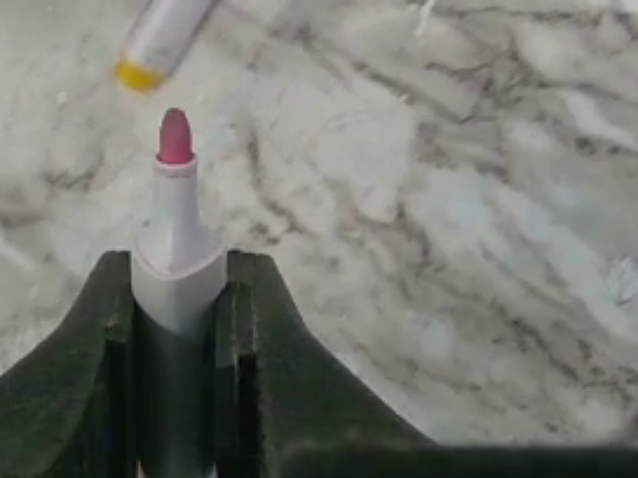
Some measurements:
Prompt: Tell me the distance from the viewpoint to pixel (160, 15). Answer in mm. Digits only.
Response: 213

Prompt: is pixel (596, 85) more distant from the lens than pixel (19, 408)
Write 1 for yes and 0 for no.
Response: 1

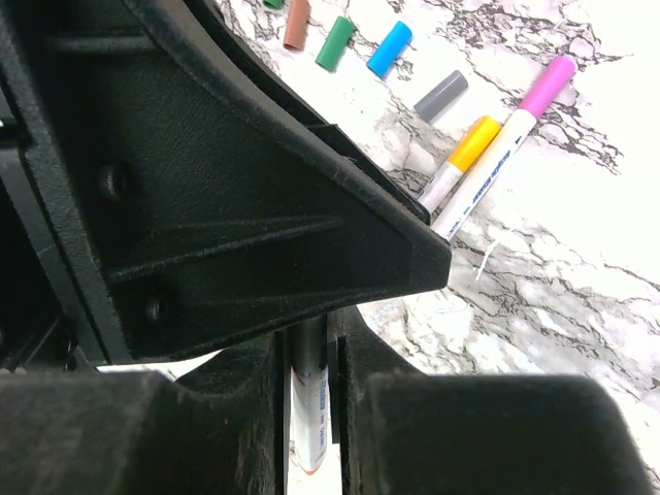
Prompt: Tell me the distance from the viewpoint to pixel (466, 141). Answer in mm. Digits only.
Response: 222

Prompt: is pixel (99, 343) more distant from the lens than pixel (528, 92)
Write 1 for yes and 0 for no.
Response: 0

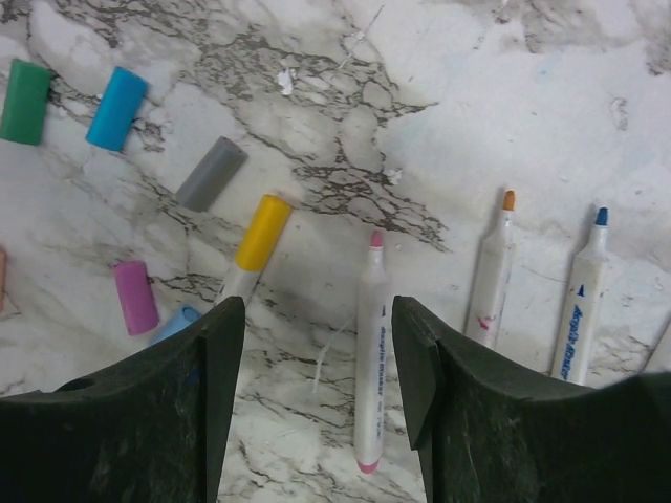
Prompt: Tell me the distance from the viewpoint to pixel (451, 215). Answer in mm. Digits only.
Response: 167

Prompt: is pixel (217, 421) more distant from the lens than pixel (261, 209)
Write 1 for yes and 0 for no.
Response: 0

